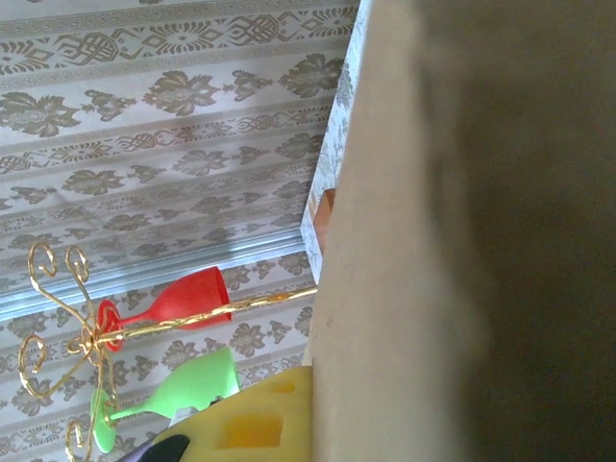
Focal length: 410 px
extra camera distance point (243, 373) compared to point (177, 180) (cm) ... 24.4
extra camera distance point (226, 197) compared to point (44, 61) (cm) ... 33.1
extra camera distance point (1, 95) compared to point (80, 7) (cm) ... 5.5
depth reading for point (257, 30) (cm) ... 35.2
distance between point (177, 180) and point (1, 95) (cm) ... 23.7
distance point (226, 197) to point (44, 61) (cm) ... 35.1
